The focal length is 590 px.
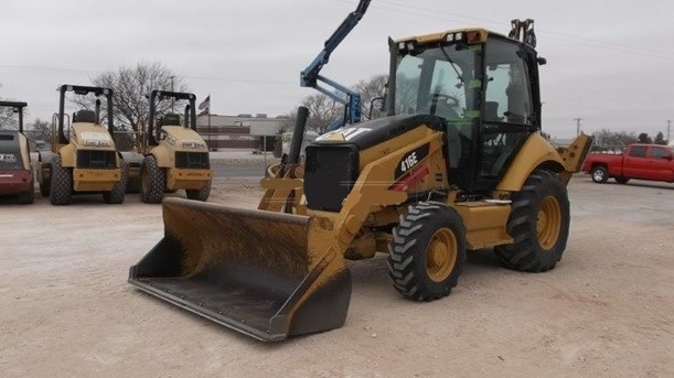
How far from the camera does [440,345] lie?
4465 millimetres

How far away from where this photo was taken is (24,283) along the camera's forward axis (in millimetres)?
6059

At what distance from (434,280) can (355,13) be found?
14476 mm

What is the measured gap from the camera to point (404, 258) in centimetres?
518

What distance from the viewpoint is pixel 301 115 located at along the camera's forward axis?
22.1 ft

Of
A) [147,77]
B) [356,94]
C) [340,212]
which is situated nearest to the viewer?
[340,212]

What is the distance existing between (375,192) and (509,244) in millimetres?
2138

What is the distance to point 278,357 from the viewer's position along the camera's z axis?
163 inches

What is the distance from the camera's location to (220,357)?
4141mm

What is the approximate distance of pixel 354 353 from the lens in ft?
14.0

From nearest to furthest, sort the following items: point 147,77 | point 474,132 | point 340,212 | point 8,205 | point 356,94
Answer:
1. point 340,212
2. point 474,132
3. point 8,205
4. point 356,94
5. point 147,77

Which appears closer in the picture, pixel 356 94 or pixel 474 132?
pixel 474 132

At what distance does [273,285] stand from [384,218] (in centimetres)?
138

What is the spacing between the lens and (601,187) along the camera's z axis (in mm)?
22406

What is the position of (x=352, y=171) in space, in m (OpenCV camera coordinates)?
(0.15, -0.17, 5.66)

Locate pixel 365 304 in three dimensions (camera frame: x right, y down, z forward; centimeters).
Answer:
(26, 105, 541)

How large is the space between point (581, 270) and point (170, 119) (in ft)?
36.9

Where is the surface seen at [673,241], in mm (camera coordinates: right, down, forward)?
(5441, 856, 9617)

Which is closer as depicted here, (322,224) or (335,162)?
(322,224)

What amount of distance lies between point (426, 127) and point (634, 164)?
20513 mm

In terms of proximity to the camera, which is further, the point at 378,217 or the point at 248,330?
the point at 378,217

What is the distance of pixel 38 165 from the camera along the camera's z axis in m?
15.0

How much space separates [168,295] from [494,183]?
12.7 feet
